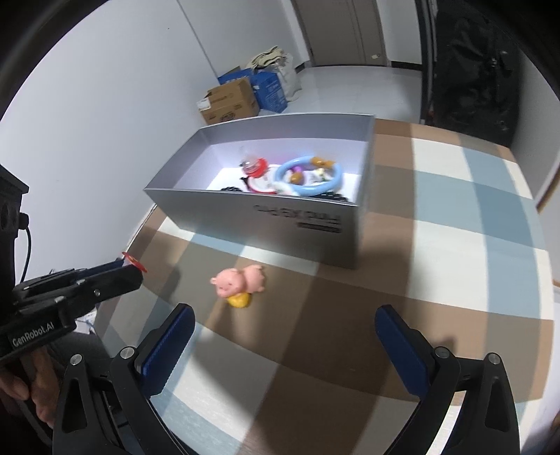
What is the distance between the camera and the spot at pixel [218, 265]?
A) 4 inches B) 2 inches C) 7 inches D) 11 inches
C
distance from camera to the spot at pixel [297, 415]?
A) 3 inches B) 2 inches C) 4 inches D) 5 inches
C
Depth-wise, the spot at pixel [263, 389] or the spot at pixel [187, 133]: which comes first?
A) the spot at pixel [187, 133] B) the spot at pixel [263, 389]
B
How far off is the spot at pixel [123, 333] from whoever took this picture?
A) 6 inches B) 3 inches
A
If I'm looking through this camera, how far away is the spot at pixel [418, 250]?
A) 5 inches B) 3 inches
A
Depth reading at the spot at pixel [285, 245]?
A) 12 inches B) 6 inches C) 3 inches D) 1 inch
B
